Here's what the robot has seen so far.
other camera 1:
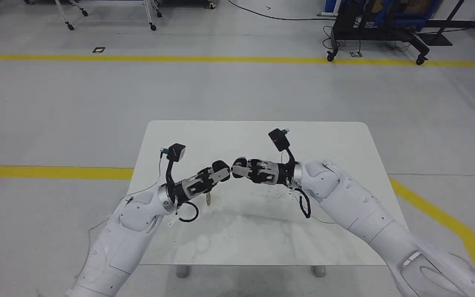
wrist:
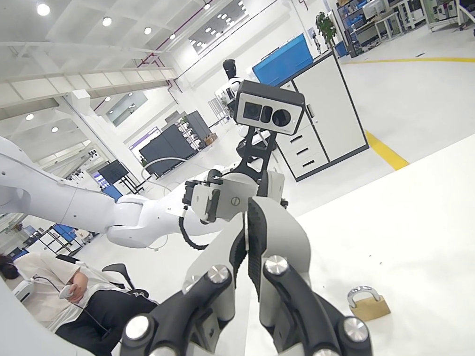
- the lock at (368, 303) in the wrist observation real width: 45 mm.
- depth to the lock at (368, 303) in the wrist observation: 287 mm.
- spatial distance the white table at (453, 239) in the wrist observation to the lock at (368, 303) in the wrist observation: 158 mm.
